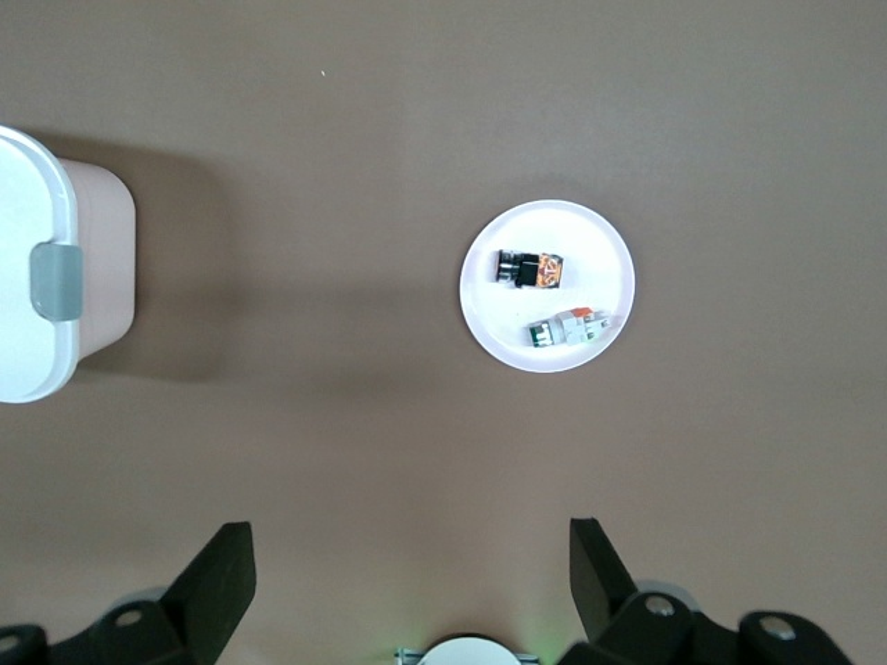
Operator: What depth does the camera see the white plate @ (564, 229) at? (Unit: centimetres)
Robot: 56.8 centimeters
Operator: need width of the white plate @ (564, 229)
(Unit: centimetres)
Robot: 18.5 centimeters
